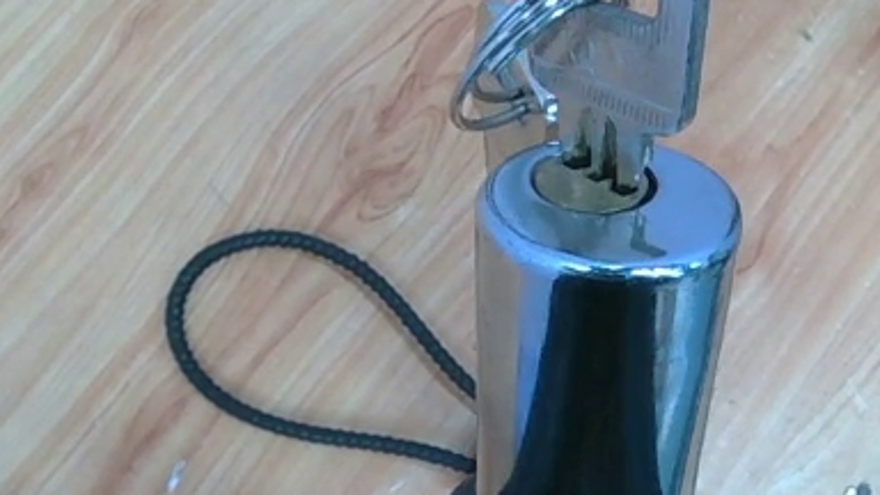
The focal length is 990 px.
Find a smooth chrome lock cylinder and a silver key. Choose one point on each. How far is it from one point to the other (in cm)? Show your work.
Smooth chrome lock cylinder: at (599, 280), depth ≈ 8.5 cm
Silver key: at (619, 67), depth ≈ 8.4 cm
Difference in the image plane ≈ 1.8 cm
Depth difference = 8.5 - 8.4 = 0.1 cm
Straight-line distance = √(difference in the image plane² + depth difference²) = √(1.8² + 0.1²) = 1.8 cm
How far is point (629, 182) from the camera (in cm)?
9.0
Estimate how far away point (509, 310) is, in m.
0.090
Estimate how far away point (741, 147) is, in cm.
34.8
